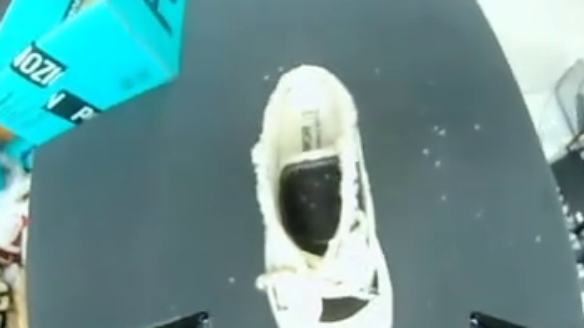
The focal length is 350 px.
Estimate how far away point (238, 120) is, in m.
0.358
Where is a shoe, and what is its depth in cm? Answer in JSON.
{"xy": [325, 280], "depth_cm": 22.8}
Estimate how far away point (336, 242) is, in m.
0.228
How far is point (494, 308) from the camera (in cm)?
28.1
